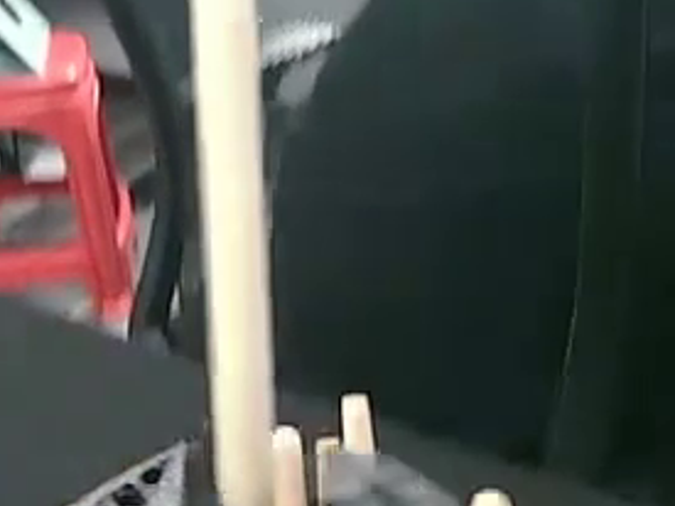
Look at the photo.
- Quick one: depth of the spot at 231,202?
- roughly 12.0 centimeters
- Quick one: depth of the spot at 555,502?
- roughly 39.4 centimeters
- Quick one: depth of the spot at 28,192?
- roughly 174.3 centimeters
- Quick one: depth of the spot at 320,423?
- roughly 43.8 centimeters
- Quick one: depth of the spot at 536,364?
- roughly 70.2 centimeters
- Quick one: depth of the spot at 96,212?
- roughly 157.9 centimeters
